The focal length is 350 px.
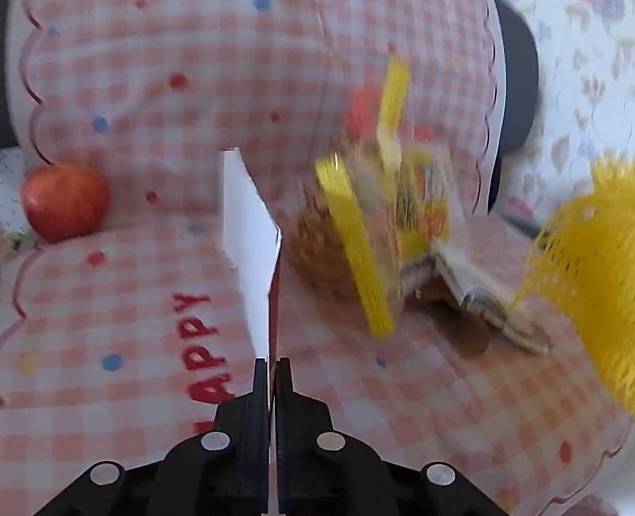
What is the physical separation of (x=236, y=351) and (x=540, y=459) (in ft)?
0.634

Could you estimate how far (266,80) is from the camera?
0.281 m

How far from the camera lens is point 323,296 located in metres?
0.229

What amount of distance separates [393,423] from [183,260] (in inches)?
6.95

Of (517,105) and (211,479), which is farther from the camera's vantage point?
(517,105)

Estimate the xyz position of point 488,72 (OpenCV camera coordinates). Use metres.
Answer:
(0.243, -0.256, 0.400)

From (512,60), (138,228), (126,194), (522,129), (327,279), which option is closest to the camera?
(327,279)

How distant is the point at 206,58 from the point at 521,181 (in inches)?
27.23

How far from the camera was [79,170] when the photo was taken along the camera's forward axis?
0.785 ft

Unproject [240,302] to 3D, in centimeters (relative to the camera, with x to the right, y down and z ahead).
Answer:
(-4.7, 2.7, 21.1)

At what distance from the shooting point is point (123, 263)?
22.8cm

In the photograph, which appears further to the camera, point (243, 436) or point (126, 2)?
point (126, 2)

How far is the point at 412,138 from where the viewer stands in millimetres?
258

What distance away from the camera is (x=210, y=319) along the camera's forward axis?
0.641 ft

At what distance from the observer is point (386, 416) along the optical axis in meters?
0.152

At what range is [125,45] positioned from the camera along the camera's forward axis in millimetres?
219

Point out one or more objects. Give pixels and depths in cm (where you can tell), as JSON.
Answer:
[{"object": "thin white card", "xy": [249, 235]}, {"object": "red apple", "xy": [65, 201], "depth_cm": 22.3}, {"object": "pink checked cloth", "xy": [129, 293], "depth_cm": 20.4}]

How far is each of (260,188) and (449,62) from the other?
28.4 cm
